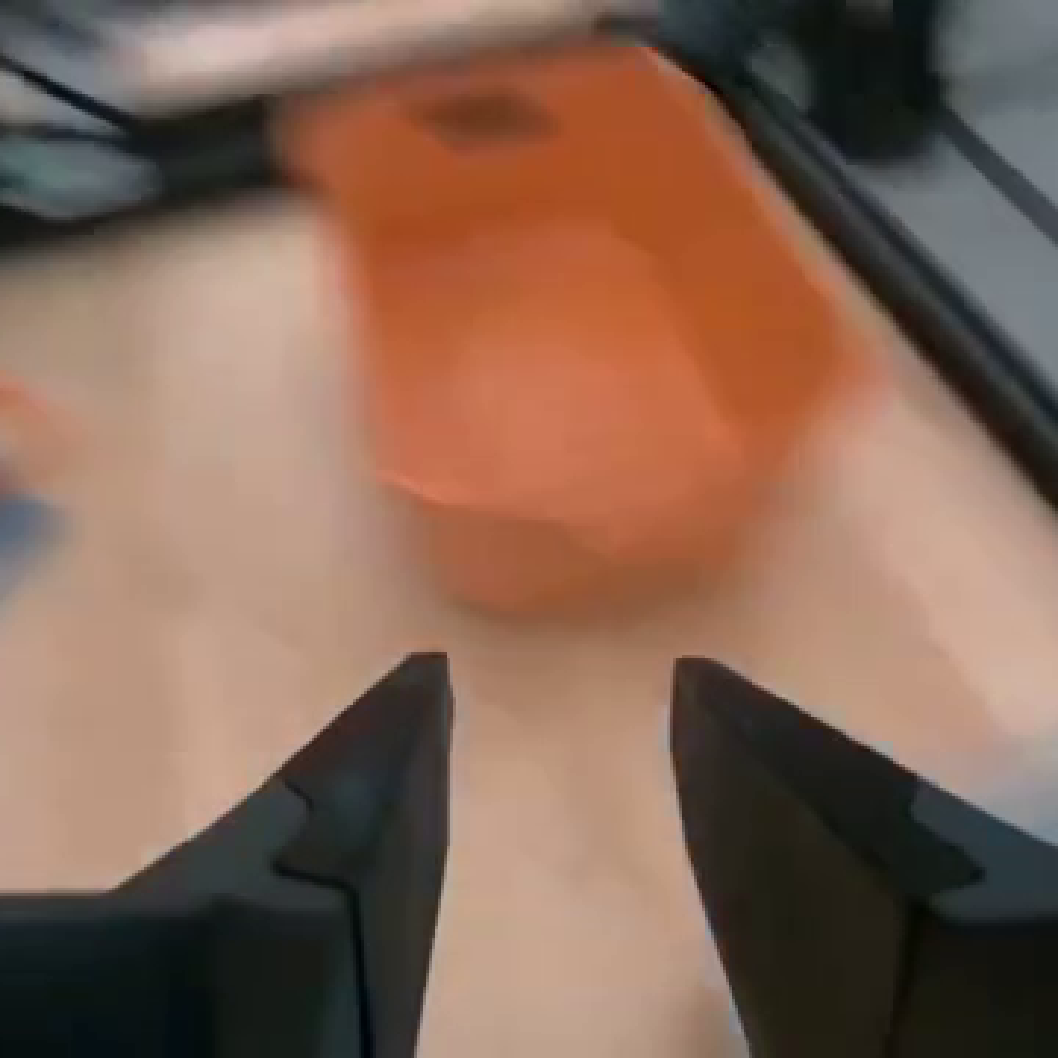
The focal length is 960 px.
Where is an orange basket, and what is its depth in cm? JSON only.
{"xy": [609, 336], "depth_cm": 39.0}
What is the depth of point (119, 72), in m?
0.50
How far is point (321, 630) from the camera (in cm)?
31.5
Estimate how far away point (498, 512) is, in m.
0.24
